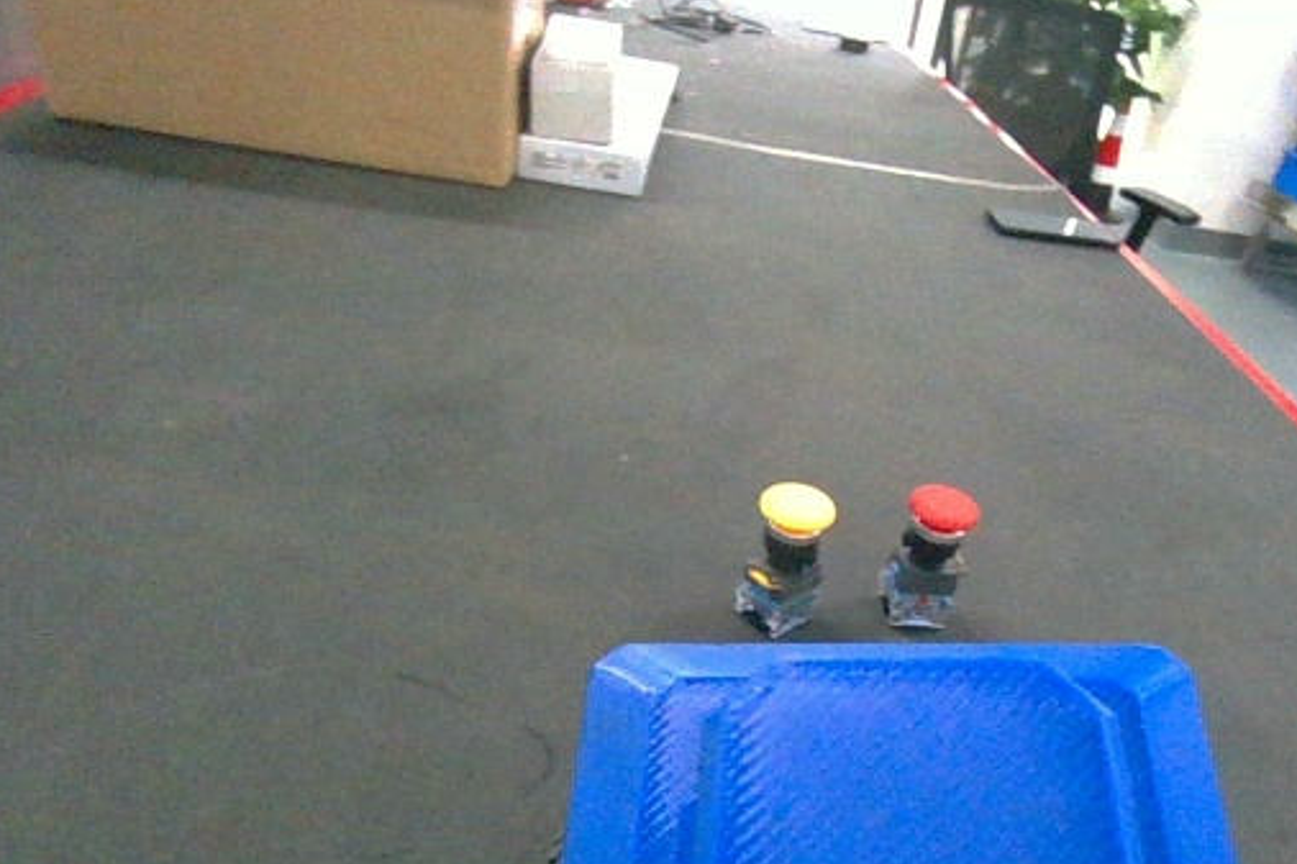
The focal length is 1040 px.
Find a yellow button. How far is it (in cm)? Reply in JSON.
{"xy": [798, 511], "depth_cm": 52.3}
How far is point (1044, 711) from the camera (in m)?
0.07
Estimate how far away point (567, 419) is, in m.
0.72
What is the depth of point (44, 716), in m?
0.44
